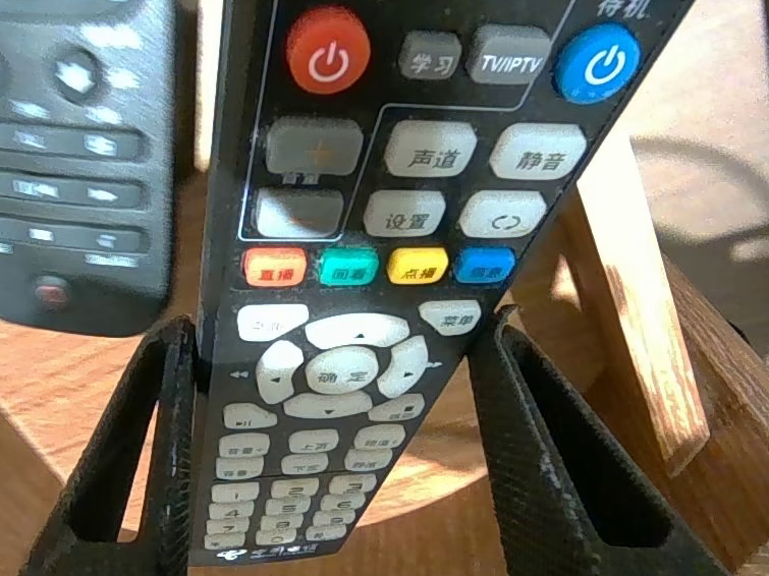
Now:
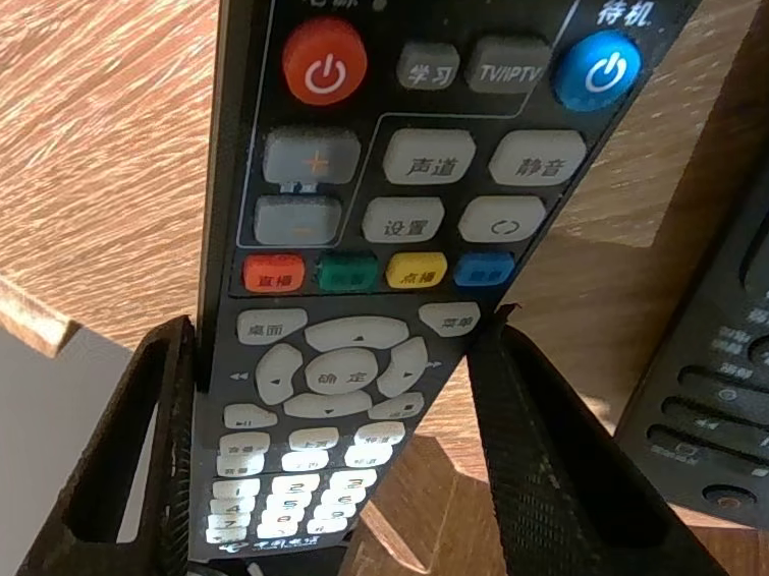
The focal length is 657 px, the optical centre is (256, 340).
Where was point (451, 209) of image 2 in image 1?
on the gripper
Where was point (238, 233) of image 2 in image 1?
on the gripper
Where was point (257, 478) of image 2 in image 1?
moved
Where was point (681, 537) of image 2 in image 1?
on the gripper
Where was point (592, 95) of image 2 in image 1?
on the gripper
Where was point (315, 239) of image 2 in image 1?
moved
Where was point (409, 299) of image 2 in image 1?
on the gripper
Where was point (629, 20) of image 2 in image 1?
on the gripper
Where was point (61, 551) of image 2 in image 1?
on the gripper
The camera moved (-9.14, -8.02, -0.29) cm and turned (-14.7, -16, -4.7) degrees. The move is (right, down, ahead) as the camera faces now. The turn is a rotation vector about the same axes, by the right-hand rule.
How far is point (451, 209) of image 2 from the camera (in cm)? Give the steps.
Match in image 1: it moves with the camera, so can't triangulate
Depth by eye: about 8.3 cm
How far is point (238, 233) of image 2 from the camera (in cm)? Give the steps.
Match in image 1: it moves with the camera, so can't triangulate
Depth by eye: about 8.2 cm
